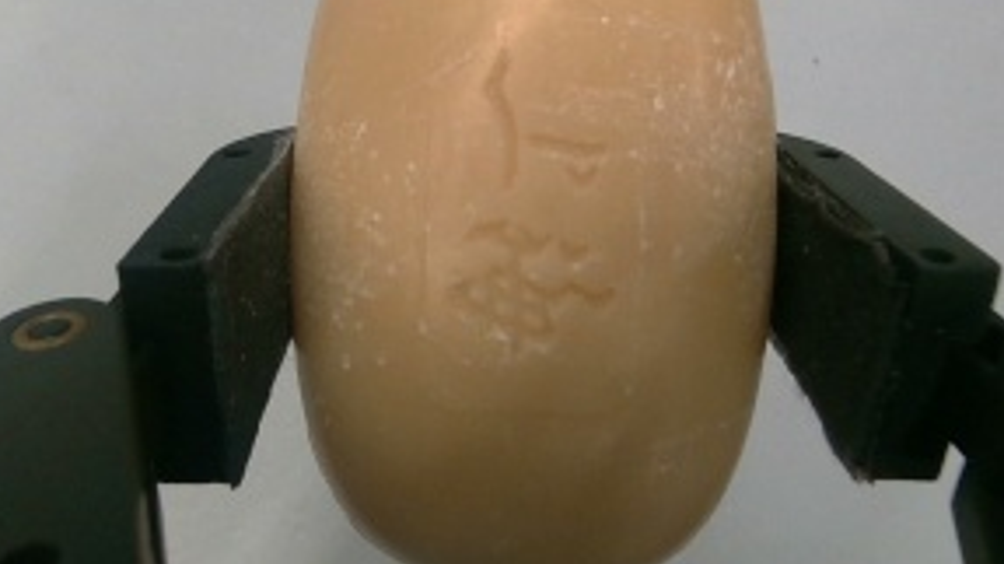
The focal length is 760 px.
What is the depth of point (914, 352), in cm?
7.3
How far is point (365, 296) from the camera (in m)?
0.078
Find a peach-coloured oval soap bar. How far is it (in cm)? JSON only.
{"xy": [533, 187], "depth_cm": 7.3}
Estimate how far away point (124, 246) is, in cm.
18.7
